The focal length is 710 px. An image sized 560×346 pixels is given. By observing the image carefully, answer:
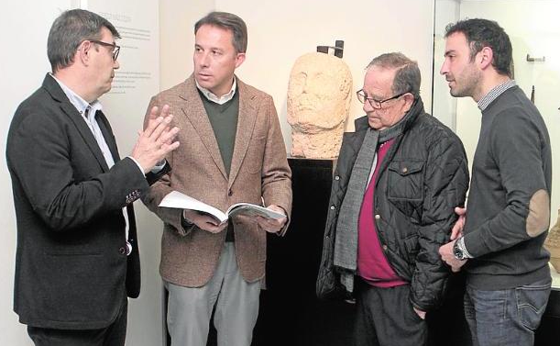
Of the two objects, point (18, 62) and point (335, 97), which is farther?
point (335, 97)

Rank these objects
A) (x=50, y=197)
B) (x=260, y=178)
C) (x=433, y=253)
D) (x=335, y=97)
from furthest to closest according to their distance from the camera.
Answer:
(x=335, y=97) → (x=260, y=178) → (x=433, y=253) → (x=50, y=197)

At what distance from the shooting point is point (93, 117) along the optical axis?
2.39 metres

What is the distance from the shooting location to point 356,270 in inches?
103

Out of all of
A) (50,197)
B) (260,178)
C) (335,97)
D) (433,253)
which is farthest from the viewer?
(335,97)

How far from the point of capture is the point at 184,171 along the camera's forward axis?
275 cm

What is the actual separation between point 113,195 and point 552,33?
2.24 m

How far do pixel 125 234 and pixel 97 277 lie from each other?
0.62 feet

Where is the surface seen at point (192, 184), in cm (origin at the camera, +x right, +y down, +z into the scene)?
(-34, 5, 274)

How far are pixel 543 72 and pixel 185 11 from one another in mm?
1967

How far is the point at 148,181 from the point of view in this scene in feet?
8.29

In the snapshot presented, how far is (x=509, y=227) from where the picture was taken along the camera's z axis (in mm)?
2240

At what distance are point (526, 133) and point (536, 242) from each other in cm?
38

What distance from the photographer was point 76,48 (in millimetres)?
2270

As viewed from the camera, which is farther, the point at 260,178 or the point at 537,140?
the point at 260,178

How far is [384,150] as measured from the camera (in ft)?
8.56

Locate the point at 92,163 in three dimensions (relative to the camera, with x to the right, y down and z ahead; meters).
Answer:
(-0.59, -0.03, 2.25)

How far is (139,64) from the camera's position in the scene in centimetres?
341

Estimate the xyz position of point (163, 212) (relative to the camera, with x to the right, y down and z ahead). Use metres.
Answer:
(-0.44, 0.15, 2.69)

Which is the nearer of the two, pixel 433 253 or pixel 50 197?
pixel 50 197

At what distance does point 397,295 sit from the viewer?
2552 millimetres

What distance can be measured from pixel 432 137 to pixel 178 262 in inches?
42.4

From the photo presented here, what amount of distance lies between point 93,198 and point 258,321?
1777 millimetres
